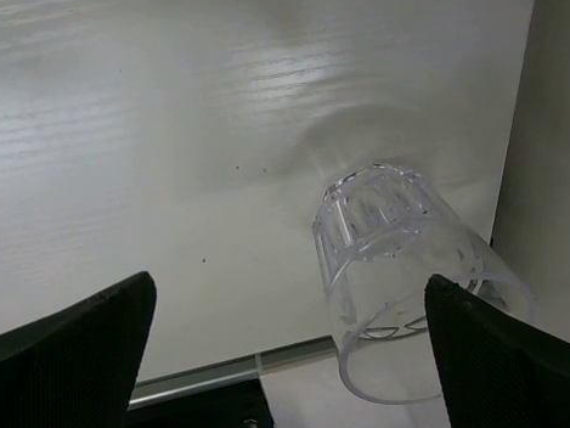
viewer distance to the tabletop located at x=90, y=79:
18.9 centimetres
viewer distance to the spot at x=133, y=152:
21.2 centimetres
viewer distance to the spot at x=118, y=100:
19.7 centimetres
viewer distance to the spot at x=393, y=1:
19.0 centimetres
